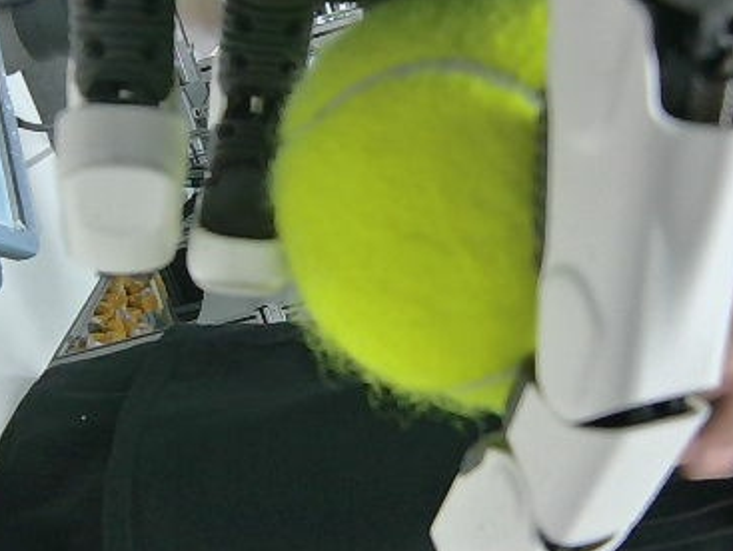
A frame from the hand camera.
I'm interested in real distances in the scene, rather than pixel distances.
Based on this photo, what's the distance between the point at [660, 524] and the point at [728, 280]?
788 mm
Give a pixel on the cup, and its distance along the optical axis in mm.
The camera can't see the cup from here.
